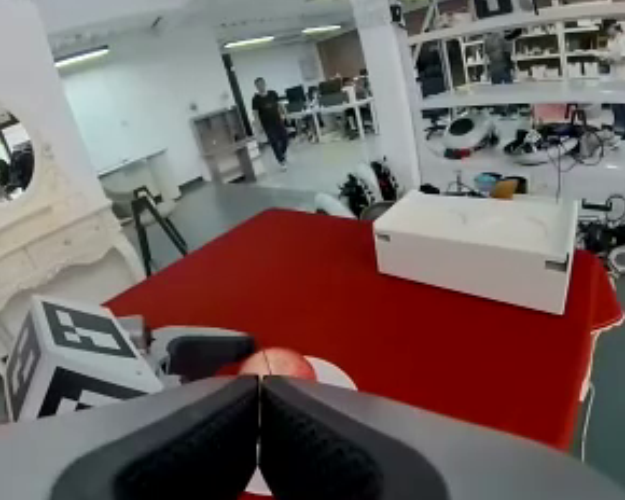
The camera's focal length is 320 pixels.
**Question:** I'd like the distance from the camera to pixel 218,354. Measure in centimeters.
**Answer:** 28.5 centimeters

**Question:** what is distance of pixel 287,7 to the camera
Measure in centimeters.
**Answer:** 463.4 centimeters

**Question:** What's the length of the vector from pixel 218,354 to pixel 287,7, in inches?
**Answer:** 237.2 inches

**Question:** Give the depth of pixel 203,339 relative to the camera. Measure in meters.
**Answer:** 0.275 meters

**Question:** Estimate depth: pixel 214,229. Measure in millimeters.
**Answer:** 3098 millimeters

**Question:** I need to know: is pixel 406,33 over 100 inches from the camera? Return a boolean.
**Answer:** false

